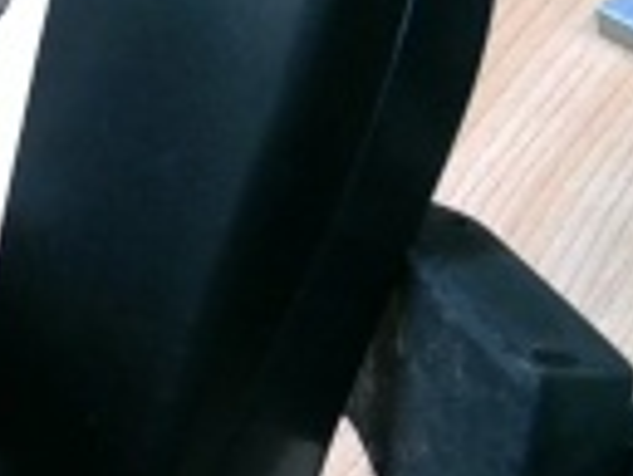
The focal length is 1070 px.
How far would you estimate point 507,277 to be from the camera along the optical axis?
0.087m

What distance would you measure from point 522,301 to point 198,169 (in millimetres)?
26

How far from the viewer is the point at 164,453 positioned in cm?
7.3

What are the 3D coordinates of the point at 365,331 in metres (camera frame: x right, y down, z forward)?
(0.003, 0.007, 0.083)

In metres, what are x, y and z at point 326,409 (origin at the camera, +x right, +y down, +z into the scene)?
(0.000, 0.013, 0.083)

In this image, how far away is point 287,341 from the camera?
0.076 metres

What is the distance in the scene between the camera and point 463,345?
80mm

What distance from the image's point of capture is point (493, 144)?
13.55 inches

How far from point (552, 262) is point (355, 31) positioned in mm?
245

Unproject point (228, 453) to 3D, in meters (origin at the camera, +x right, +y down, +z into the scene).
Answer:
(-0.006, 0.015, 0.075)

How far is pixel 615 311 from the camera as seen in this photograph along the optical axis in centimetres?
29.3

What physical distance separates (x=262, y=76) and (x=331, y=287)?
0.053 ft

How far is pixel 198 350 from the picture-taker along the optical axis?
0.073 metres

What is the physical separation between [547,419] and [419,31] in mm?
26

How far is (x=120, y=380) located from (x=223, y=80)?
22 millimetres

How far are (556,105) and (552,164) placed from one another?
2.5 cm

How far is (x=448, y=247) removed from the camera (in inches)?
3.58

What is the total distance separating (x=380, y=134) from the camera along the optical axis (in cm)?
7.5
